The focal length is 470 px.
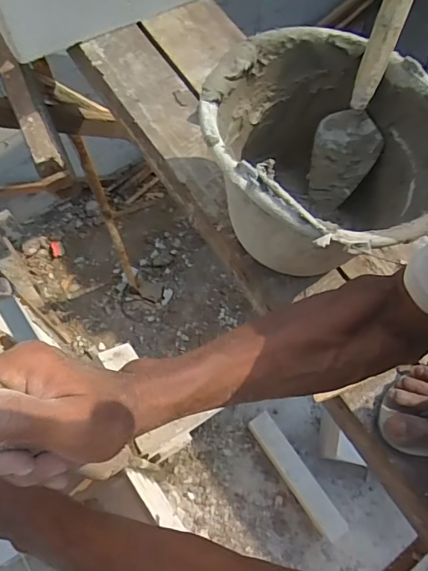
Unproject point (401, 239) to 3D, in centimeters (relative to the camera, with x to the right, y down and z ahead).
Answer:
(18.6, -4.6, 46.5)

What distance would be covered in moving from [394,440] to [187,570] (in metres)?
0.351

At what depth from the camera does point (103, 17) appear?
0.791 meters

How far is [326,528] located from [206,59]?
222.4 cm

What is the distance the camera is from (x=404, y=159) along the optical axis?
586 mm

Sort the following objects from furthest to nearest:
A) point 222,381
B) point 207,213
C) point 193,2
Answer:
1. point 193,2
2. point 207,213
3. point 222,381

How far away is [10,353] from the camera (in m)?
0.277

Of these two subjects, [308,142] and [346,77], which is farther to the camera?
[308,142]

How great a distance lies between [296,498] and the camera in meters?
2.304

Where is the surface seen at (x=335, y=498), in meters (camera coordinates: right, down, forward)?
(0.597, 1.046, 2.318)

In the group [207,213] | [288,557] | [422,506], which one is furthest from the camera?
[288,557]

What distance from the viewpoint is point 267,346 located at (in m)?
0.362

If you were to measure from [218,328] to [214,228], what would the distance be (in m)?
2.006

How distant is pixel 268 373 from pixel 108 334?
241.7 cm

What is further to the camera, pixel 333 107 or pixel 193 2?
pixel 193 2

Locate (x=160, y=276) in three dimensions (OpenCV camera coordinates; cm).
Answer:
(-32.0, -5.2, 279.6)

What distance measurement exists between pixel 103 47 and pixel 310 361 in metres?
0.694

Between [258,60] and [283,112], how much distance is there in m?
0.088

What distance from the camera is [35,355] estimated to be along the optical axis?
0.279 metres

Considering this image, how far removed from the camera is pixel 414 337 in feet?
1.300

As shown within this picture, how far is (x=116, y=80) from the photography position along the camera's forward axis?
78.4cm

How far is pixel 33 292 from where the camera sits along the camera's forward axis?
274.4 centimetres

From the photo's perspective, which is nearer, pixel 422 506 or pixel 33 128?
pixel 422 506
